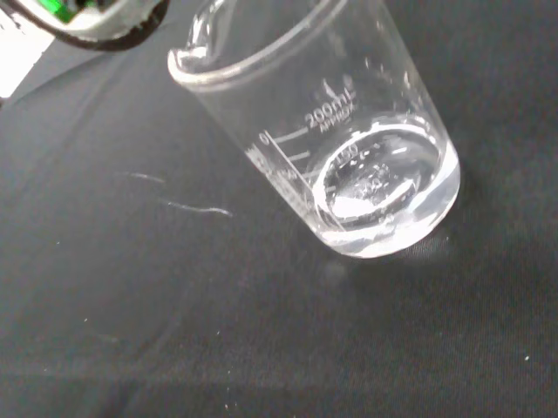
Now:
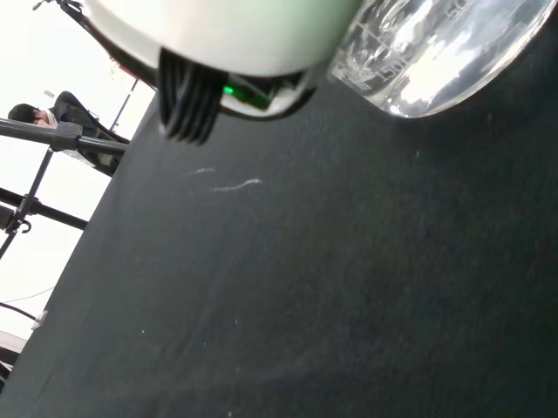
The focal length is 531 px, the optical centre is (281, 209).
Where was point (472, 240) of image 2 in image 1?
[437, 318]
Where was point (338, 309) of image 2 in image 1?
[328, 342]
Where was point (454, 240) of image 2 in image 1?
[423, 315]
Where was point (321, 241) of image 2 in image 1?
[306, 286]
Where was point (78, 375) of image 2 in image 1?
out of view
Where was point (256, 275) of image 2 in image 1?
[237, 298]
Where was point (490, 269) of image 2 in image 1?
[449, 339]
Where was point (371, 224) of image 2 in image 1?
[354, 285]
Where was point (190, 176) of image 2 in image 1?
[127, 176]
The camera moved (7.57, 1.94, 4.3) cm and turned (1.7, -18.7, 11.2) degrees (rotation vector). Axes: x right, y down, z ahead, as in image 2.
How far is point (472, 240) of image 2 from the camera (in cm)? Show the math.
Same point in image 1: (437, 318)
Lens distortion: small
Corrected for the turn = (437, 318) rotated by (-1.7, 18.7, -11.2) degrees = (680, 298)
Shift in x = 680 - 472 = 208 px
Pixels from centre = 680 - 281 = 399 px
Depth = (focal length * move right - pixels from centre * move ahead) / shift = (531 * 7.57 - 399 * 4.3) / 208 = (4019.67 - 1715.7) / 208 = 2303.97 / 208 = 11.1 cm
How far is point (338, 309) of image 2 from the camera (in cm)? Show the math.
Same point in image 1: (328, 342)
Lens distortion: small
Corrected for the turn = (328, 342) rotated by (-1.7, 18.7, -11.2) degrees = (545, 342)
Shift in x = 545 - 338 = 207 px
Pixels from centre = 545 - 281 = 264 px
Depth = (focal length * move right - pixels from centre * move ahead) / shift = (531 * 7.57 - 264 * 4.3) / 207 = (4019.67 - 1135.2) / 207 = 2884.47 / 207 = 13.9 cm
